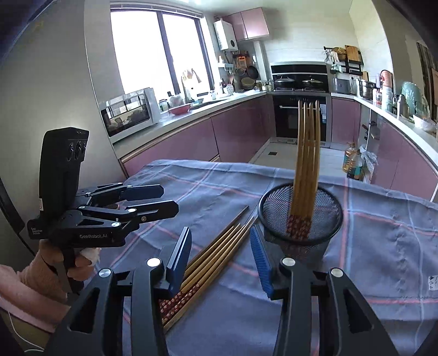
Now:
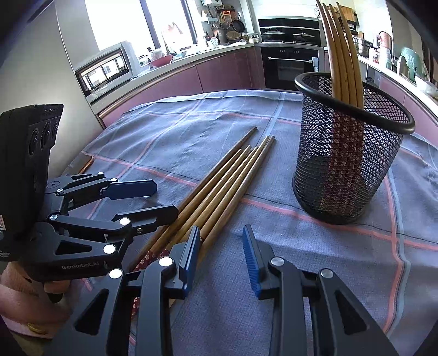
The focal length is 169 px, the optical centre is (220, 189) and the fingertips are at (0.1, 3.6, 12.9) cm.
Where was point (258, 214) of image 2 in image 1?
[236, 273]
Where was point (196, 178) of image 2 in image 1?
[200, 245]
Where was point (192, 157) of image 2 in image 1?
[199, 227]
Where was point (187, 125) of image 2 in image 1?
[198, 197]
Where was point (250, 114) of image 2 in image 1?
[247, 191]
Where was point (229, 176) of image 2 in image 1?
[223, 246]
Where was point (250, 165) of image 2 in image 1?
[237, 238]
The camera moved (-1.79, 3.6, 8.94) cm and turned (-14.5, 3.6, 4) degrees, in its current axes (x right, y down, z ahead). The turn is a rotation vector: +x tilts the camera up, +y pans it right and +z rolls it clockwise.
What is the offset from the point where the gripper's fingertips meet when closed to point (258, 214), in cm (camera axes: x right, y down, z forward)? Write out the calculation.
Same point in image 1: (236, 273)
Lens distortion: too large to triangulate
Depth by eye ≈ 13.6 cm
Right of the camera ≈ 3.2 cm
Down from the camera ≈ 2.1 cm
From the fingertips = (right, down, depth) - fingertips = (3.2, 2.1, 13.6) - (0.1, 3.6, 12.9) = (3.1, -1.5, 0.7) cm
Between the fingers? maybe
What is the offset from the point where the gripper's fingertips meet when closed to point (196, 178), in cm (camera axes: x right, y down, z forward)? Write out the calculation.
Same point in image 1: (200, 245)
Lens distortion: too large to triangulate
Depth by eye ≈ 17.8 cm
Right of the camera = (x - centre x) × depth / focal length = (196 - 220) × 17.8 / 169 = -2.5 cm
Down from the camera = (y - centre y) × depth / focal length = (178 - 189) × 17.8 / 169 = -1.2 cm
From the fingertips = (right, down, depth) - fingertips = (-2.5, -1.2, 17.8) - (0.1, 3.6, 12.9) = (-2.6, -4.8, 4.9) cm
Between the fingers? no
